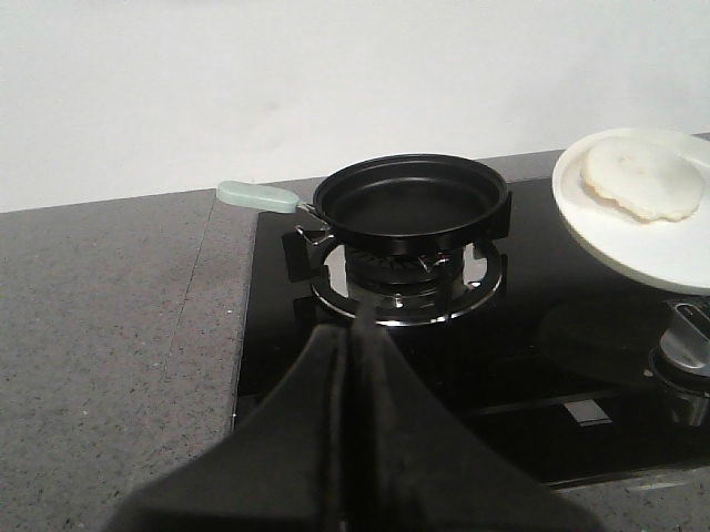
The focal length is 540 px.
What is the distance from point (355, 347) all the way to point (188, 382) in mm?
338

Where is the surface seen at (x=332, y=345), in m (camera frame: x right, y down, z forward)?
(-0.005, 0.021, 0.109)

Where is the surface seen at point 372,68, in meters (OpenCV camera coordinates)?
(0.020, -0.218, 0.686)

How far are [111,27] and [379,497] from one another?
68.2cm

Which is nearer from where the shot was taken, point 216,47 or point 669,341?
point 669,341

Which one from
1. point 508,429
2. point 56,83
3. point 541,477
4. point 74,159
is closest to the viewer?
point 541,477

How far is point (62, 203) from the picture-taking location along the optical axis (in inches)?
28.56

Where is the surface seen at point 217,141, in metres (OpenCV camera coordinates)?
(-0.180, -0.131, 0.710)

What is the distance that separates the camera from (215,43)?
65.0cm

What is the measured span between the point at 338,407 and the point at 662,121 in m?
0.83

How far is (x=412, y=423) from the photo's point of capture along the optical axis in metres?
0.08

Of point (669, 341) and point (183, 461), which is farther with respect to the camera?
point (669, 341)

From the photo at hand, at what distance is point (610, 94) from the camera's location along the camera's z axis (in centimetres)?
74.2

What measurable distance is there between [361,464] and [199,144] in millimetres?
674

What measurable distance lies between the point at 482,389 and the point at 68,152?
59.0 centimetres

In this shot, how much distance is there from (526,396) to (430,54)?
1.528ft

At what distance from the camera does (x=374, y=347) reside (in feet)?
0.34

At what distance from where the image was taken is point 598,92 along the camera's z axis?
29.07 inches

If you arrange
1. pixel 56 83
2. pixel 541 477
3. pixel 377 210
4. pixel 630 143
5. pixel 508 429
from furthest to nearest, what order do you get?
pixel 56 83, pixel 377 210, pixel 630 143, pixel 508 429, pixel 541 477

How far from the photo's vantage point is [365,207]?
20.16 inches

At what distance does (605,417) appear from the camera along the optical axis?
0.35m

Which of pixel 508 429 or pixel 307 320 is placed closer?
pixel 508 429

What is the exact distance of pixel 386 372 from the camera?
94 millimetres
